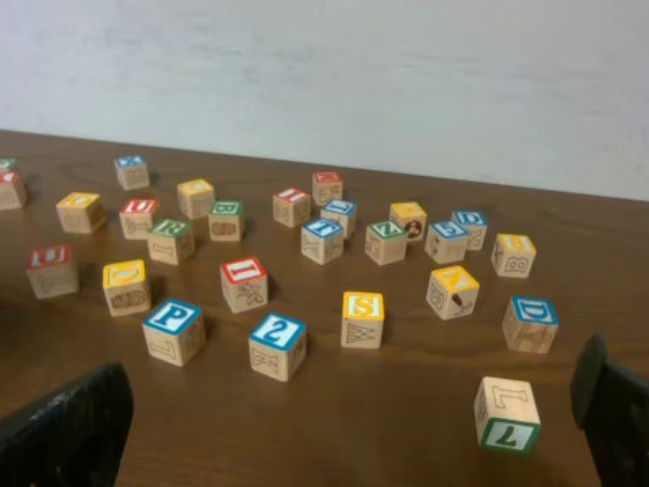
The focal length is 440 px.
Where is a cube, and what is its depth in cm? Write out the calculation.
Pixel: (505, 406)
Opposite edges: (507, 379), (507, 451)
Apparent size = 451 - 379 = 72 px
Real size ≈ 4.2 cm
Depth = focal length * real size / apparent size = 440 * 4.2 / 72 = 25.7 cm
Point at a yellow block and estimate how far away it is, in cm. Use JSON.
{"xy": [126, 272], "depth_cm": 34.0}
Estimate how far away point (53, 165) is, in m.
0.569
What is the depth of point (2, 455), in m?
0.062
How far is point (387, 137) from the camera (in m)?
0.594
